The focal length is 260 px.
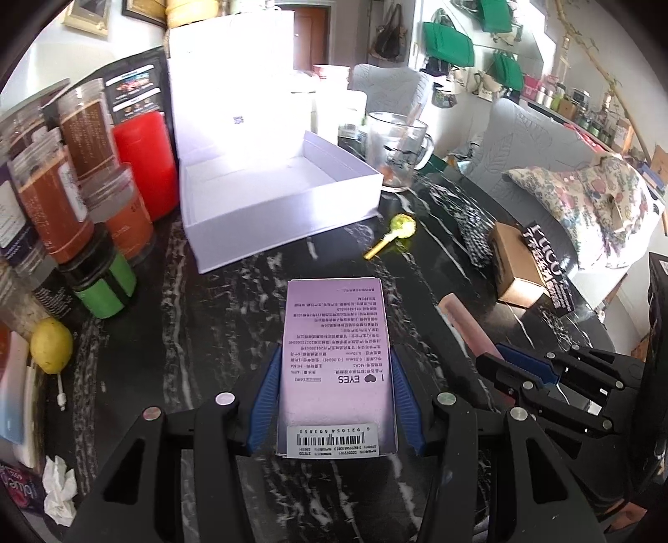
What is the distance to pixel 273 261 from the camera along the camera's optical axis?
0.26 meters

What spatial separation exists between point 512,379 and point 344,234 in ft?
0.74

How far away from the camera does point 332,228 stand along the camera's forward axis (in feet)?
0.97

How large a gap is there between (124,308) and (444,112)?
2.47 meters

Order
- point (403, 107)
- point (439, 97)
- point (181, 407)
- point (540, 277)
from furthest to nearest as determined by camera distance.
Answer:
point (439, 97)
point (403, 107)
point (540, 277)
point (181, 407)

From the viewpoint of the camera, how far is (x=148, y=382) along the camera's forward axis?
0.531 ft

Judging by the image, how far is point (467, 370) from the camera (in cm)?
18.5

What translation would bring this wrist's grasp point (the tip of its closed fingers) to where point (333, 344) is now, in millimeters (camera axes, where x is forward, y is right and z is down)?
(-15, 0, -7)

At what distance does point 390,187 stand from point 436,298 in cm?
19.8

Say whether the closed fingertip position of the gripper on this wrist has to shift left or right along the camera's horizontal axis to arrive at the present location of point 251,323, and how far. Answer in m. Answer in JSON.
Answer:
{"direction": "left", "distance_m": 0.069}

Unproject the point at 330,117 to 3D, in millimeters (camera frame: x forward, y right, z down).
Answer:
(420, -5, -319)

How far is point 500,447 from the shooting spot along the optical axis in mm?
57

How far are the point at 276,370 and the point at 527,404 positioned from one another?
0.451 ft

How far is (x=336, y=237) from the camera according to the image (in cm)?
28.6

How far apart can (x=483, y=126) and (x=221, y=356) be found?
2472 millimetres

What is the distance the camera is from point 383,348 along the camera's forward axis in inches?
4.50

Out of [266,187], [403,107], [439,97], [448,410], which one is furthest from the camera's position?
[439,97]

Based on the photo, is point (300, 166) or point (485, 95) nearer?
point (300, 166)

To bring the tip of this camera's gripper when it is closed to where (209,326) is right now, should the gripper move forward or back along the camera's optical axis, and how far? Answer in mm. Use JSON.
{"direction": "forward", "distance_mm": 73}

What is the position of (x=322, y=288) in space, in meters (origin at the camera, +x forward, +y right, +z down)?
(0.134, -0.005, 0.003)

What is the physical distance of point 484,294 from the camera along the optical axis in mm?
241

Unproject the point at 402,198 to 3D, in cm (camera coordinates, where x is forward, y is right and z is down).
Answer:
(35.5, 10.3, -12.6)

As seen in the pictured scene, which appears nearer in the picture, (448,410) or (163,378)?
(448,410)

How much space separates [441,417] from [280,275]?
0.20m

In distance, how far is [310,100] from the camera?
0.41 metres

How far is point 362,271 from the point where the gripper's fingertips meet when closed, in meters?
0.13

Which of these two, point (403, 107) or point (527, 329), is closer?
point (527, 329)
